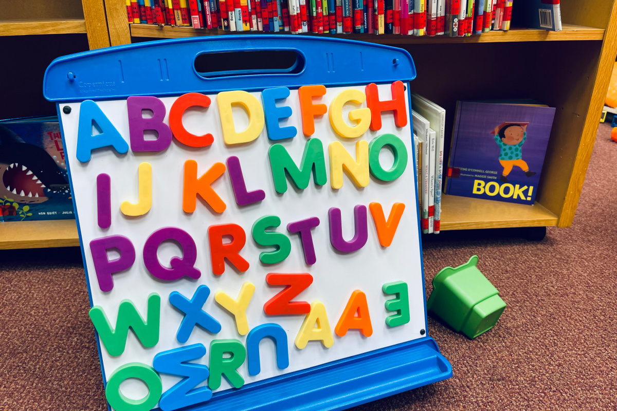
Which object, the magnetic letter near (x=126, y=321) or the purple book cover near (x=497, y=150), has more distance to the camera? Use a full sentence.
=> Between the magnetic letter near (x=126, y=321) and the purple book cover near (x=497, y=150), the greater distance from the camera belongs to the purple book cover.
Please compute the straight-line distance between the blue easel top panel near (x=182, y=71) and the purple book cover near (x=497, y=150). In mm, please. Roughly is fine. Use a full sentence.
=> Between the blue easel top panel near (x=182, y=71) and the purple book cover near (x=497, y=150), the distance is 789 mm.
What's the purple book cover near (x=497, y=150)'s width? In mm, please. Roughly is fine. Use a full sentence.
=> Width-wise, the purple book cover near (x=497, y=150) comes in at 242 mm.
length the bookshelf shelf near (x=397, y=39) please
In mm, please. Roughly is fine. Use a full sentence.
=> At full length, the bookshelf shelf near (x=397, y=39) measures close to 863 mm.
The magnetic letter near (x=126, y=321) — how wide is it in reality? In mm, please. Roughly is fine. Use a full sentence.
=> Side to side, the width of the magnetic letter near (x=126, y=321) is about 85 mm.
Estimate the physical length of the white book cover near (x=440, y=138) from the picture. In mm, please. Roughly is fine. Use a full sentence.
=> The estimate for the length of the white book cover near (x=440, y=138) is 242 mm.
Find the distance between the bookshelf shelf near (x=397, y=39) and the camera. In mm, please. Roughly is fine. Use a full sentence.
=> As far as I can tell, the bookshelf shelf near (x=397, y=39) is 1023 mm from the camera.
